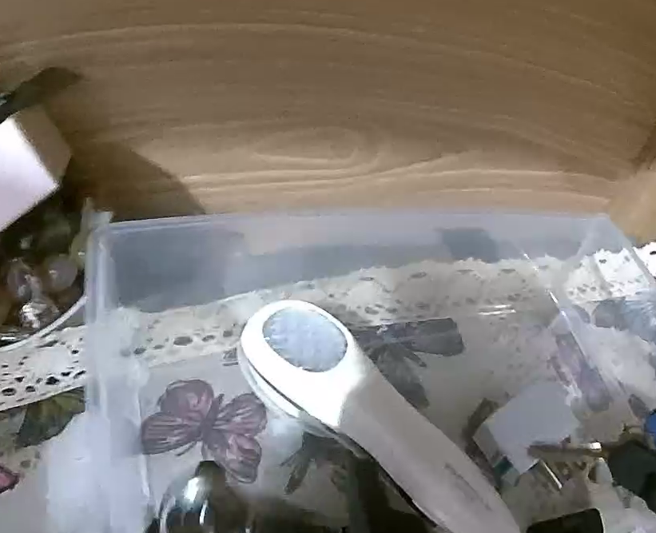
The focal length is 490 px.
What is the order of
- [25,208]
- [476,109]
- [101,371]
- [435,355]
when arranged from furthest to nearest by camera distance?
[476,109] → [435,355] → [25,208] → [101,371]

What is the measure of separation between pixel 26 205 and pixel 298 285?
12.9cm

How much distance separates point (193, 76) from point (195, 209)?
82 millimetres

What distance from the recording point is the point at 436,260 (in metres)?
0.27

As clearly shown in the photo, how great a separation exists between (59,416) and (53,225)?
0.08 meters

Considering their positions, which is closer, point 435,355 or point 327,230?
point 327,230

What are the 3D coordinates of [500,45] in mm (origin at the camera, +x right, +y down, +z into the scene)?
(104, -136, 262)

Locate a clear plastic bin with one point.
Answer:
(110,284)

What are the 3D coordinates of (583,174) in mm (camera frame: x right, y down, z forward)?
(213, -84, 368)

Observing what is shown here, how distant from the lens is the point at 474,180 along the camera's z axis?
1.111ft

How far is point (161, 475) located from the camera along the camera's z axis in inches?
6.73

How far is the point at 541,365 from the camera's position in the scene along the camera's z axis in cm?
25.7

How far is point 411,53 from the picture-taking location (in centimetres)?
25.3

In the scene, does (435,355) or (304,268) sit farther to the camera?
(435,355)

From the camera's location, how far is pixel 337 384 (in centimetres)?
17.8

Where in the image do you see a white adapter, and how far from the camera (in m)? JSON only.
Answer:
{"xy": [526, 423], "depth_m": 0.181}

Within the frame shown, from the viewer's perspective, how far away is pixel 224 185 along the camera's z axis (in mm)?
275

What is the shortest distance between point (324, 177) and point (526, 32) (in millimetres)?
158

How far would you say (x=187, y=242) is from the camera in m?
0.18
